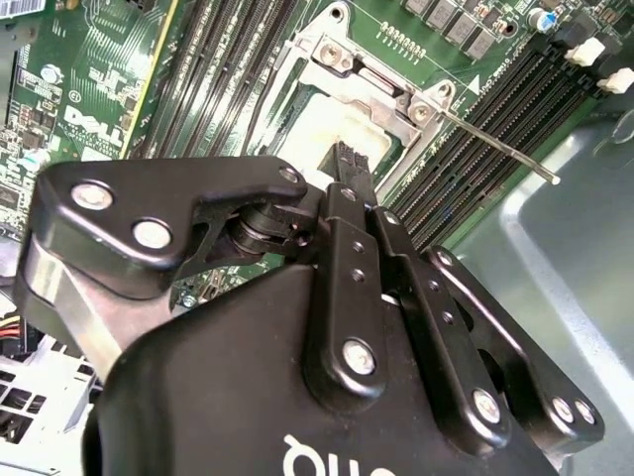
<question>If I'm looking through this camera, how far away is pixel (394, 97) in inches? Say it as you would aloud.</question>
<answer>Seven inches.</answer>
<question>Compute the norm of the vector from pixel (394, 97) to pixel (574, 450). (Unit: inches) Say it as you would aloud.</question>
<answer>Five inches.</answer>
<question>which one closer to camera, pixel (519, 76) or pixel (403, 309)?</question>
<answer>Pixel (403, 309).</answer>
